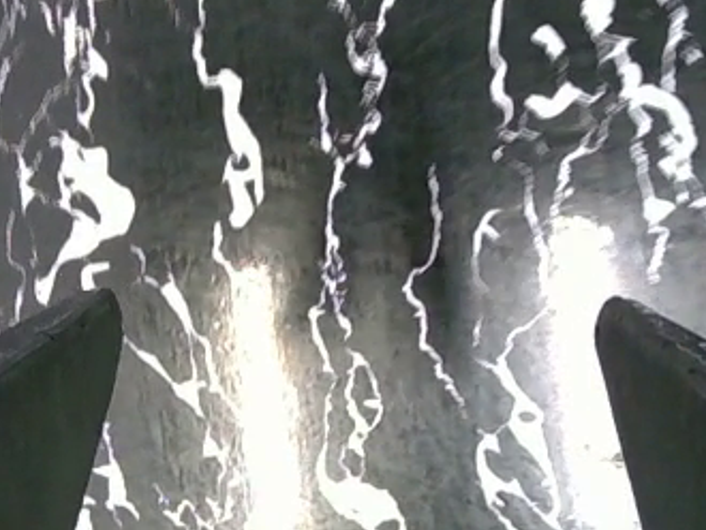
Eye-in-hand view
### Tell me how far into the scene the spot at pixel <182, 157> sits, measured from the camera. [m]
about 0.286 m

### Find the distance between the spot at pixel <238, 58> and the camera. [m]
about 0.282 m

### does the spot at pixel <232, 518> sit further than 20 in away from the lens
no

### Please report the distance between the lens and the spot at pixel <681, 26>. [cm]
about 27.1 cm

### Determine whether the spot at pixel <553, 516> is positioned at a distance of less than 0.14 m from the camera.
no

